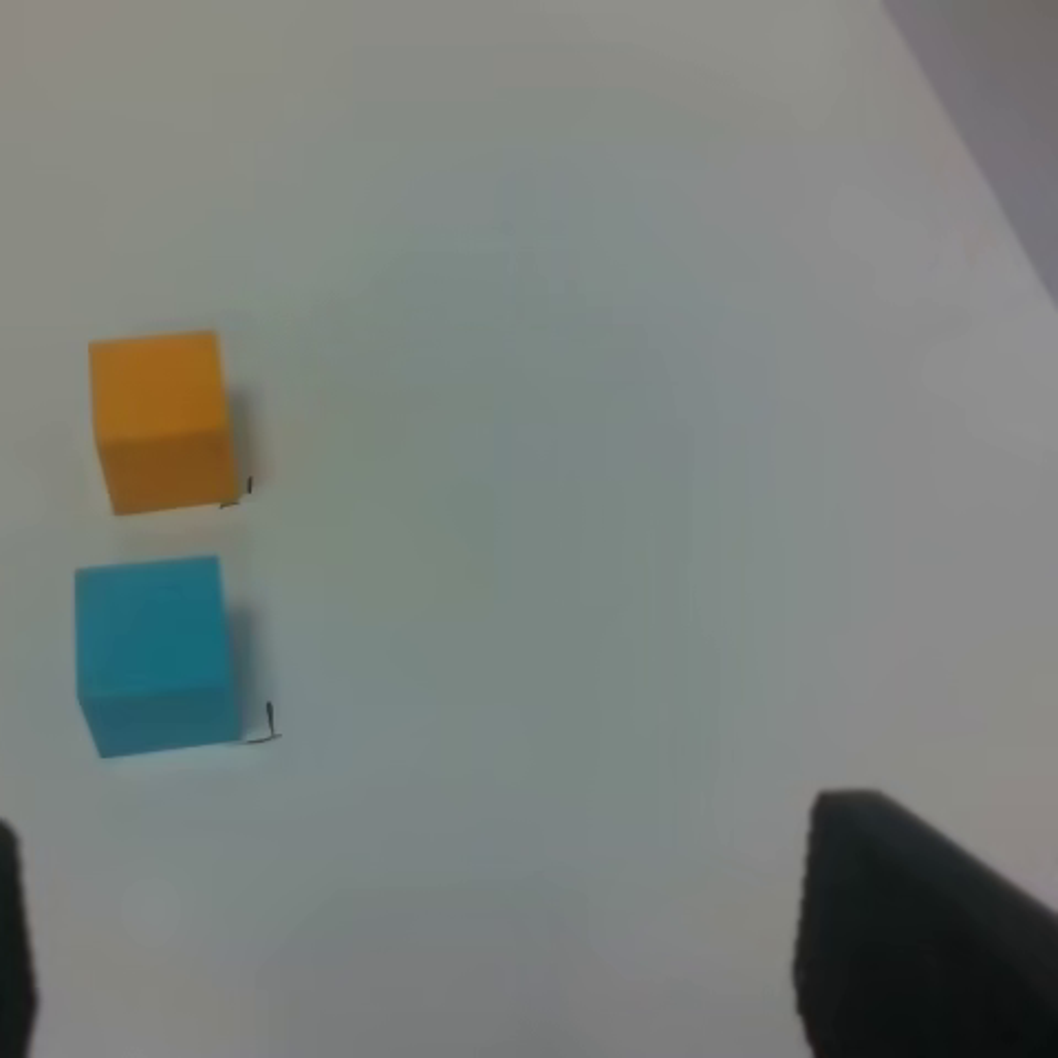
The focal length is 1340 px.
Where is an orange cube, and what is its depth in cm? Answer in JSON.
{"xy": [159, 417], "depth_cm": 40.4}
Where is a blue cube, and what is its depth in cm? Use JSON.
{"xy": [155, 653], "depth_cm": 36.0}
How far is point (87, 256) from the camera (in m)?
0.499
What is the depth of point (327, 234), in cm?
50.7
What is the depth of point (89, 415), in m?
0.457
